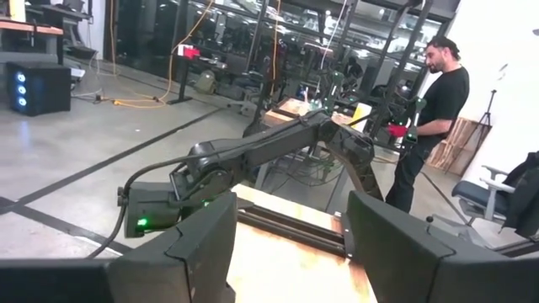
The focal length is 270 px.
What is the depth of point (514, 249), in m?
0.590
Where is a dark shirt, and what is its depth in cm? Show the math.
Location: (448, 92)
Edges: (424, 96), (458, 113)
Size in pixels = sqrt((458 - 424)^2 + (113 - 96)^2) = 38 px
True size ≈ 26.0 cm
Distance = focal length * true size / size in pixels = 270 * 26.0 / 38 = 184.7 cm
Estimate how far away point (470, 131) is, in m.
4.489
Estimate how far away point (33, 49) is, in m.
3.049
